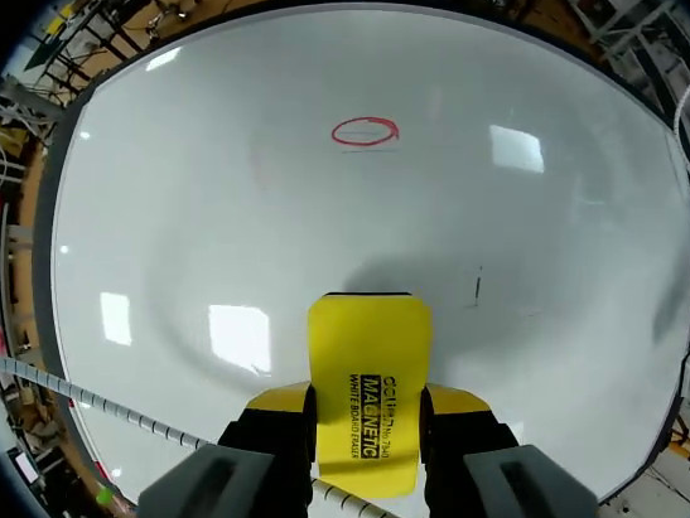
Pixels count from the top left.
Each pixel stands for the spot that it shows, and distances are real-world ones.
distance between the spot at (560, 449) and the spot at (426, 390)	203 millimetres
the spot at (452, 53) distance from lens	146 millimetres
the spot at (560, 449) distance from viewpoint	129 millimetres
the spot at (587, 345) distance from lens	132 millimetres
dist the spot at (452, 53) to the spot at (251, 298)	225 millimetres
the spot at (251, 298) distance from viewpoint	151 millimetres
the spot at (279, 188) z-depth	152 millimetres
